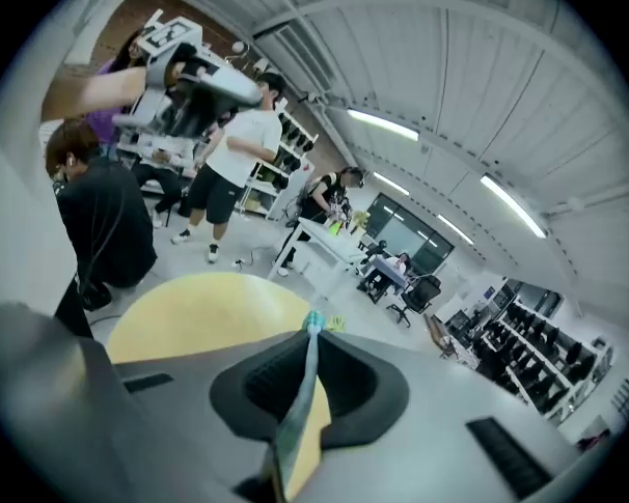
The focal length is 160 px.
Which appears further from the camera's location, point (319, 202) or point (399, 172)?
point (399, 172)

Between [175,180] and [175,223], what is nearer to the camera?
[175,180]

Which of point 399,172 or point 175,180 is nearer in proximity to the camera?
point 175,180

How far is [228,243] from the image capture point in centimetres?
181.9

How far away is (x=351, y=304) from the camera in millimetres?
2340

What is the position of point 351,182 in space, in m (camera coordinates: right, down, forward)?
(0.399, -0.753, 1.596)

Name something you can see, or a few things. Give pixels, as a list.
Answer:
- flat greenish strip (293, 424)

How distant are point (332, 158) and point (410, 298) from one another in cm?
413.7

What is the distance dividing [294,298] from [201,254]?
1.380m

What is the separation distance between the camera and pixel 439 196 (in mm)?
3180

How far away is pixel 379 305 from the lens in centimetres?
290.8

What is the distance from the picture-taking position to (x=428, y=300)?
2.719 metres

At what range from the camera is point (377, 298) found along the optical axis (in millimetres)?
2881

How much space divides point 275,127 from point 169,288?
1.250 m

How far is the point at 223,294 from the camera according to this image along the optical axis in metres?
0.372

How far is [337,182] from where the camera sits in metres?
1.647

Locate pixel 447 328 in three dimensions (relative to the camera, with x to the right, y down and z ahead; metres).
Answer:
(4.366, 2.500, 3.906)

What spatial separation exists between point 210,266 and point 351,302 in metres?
2.029
